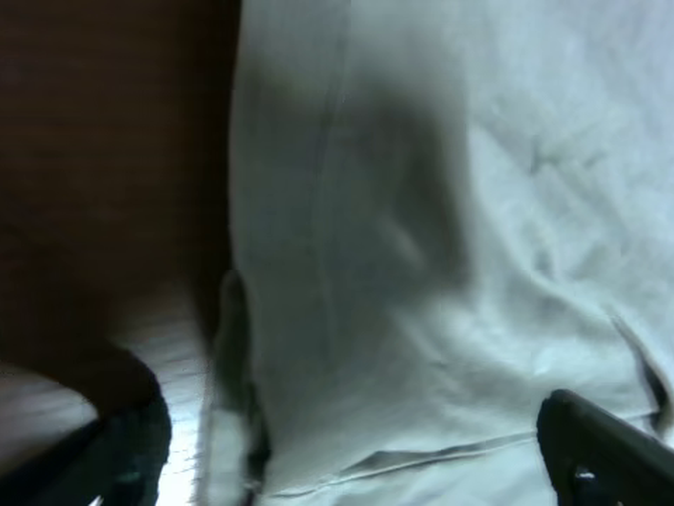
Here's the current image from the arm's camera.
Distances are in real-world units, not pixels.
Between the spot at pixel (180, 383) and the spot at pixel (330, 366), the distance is 4 cm.
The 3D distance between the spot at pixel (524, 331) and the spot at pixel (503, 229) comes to 4 cm.
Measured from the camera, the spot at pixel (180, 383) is 10 cm away.
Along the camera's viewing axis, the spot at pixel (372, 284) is 12 cm out.
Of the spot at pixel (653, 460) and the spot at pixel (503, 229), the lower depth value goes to the spot at pixel (653, 460).
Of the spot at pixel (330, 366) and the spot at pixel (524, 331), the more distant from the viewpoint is the spot at pixel (524, 331).
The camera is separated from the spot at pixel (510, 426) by 16 cm.
